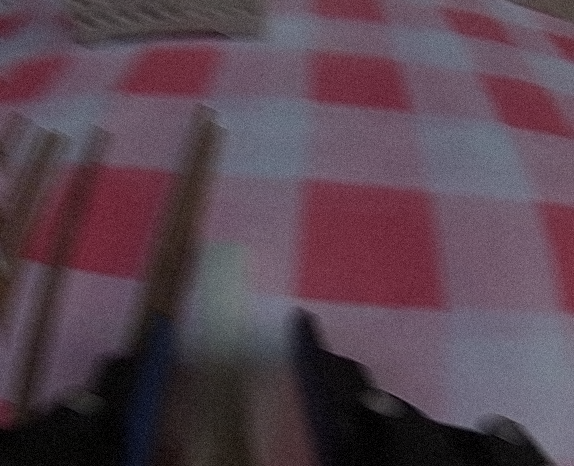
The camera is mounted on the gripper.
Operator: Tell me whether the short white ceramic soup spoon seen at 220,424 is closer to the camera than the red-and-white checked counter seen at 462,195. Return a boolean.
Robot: True
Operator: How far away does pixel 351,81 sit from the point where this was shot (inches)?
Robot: 8.9
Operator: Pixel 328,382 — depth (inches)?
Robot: 3.5
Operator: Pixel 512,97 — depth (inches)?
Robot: 9.0
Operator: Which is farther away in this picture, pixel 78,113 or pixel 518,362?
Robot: pixel 78,113
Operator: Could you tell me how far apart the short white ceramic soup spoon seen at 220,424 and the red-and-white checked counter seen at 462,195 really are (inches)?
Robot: 5.4
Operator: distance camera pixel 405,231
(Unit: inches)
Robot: 6.4
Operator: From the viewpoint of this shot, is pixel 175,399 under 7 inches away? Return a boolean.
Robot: True
